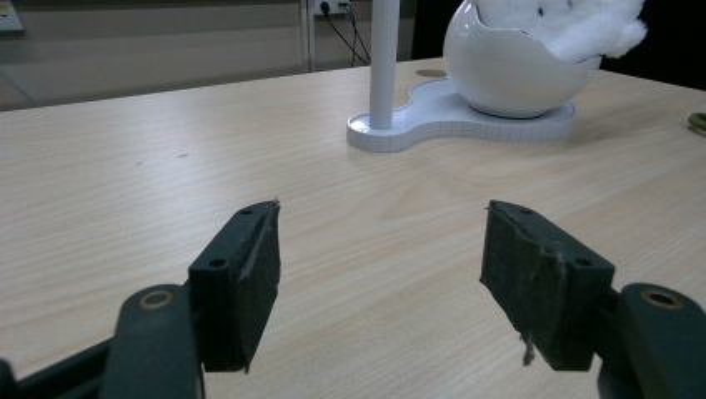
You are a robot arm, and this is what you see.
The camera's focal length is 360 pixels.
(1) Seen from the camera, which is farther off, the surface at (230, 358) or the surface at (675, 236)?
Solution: the surface at (675, 236)
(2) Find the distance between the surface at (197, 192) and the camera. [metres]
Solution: around 0.242 m
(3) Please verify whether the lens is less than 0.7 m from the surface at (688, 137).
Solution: yes
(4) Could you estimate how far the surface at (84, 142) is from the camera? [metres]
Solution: around 0.305 m
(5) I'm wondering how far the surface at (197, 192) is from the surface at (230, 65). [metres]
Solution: around 1.332 m
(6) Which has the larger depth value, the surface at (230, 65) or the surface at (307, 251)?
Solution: the surface at (230, 65)
